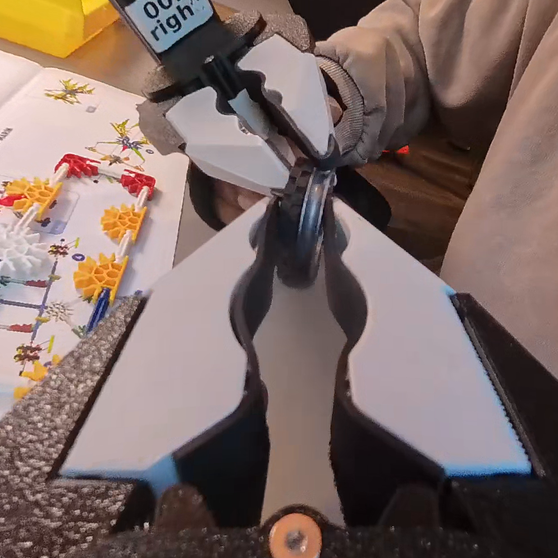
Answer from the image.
**Question:** Is the spot at (362, 7) out past 200 centimeters from the camera? Write 1 for yes and 0 for no.
**Answer:** 0

**Question:** Is the spot at (424, 229) nearer than 90 centimeters to the camera or not? Write 1 for yes and 0 for no.
**Answer:** 0

**Question:** What is the distance between the camera and the spot at (53, 472)? Measure in cm. Digits only.
**Answer:** 6.7

